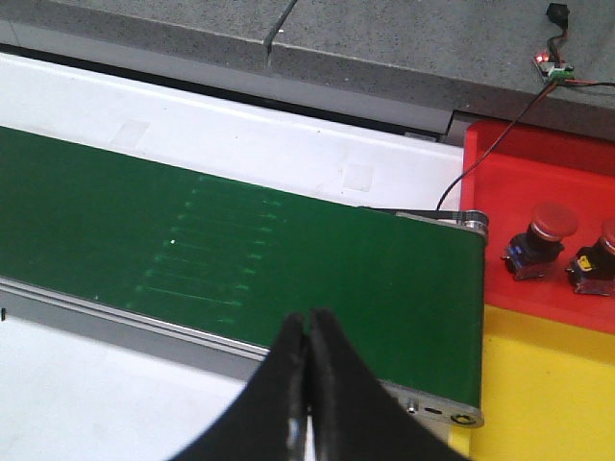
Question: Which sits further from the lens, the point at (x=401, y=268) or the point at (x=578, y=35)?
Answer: Looks like the point at (x=578, y=35).

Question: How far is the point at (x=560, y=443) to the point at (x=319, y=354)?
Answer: It comes to 355 millimetres.

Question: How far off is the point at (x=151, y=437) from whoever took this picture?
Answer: 356 millimetres, roughly.

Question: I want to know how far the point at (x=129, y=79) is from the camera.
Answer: 634 millimetres, roughly.

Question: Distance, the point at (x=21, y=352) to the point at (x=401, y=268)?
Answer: About 320 millimetres apart.

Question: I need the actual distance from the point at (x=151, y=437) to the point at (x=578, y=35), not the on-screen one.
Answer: Best guess: 612 millimetres.

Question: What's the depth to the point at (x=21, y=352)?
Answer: That's 392 millimetres.

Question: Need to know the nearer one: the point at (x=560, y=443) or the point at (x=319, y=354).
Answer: I'd say the point at (x=319, y=354).

